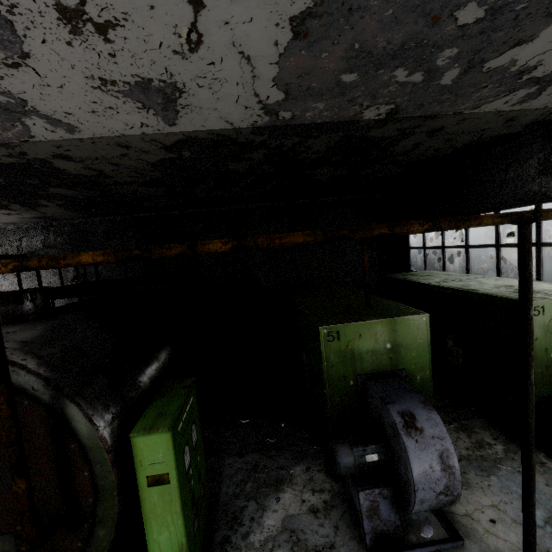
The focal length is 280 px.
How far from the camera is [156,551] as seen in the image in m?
3.35

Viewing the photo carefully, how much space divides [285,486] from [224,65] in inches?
274

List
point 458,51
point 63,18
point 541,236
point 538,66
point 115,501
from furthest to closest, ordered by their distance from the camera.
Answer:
point 541,236 > point 538,66 > point 458,51 > point 115,501 > point 63,18

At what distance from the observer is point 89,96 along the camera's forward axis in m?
4.03

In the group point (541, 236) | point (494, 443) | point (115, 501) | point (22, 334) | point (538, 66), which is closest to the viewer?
point (115, 501)

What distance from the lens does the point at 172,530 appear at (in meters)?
3.35

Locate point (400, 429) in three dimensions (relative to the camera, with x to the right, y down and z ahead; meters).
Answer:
(1.74, 2.13, 3.85)

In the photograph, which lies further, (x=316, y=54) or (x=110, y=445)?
(x=316, y=54)

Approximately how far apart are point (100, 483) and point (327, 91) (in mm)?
6297

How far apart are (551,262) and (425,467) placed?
62.9ft

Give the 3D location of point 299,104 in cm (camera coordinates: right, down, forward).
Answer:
(42, -302, 486)

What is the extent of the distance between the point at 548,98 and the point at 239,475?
984cm

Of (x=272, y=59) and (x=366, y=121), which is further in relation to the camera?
(x=366, y=121)

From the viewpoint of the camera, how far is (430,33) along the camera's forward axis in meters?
3.45

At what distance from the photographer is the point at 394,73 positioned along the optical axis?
13.9 feet

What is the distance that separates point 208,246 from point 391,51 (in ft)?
12.0

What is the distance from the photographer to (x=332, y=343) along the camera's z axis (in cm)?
490

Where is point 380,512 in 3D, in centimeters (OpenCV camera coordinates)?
(154, 347, 405)

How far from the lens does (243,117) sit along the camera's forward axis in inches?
202

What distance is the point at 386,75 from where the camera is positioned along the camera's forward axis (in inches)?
167

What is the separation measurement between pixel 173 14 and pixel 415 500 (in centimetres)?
636

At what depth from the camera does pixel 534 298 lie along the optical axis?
5.29m

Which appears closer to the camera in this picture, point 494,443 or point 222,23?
point 222,23
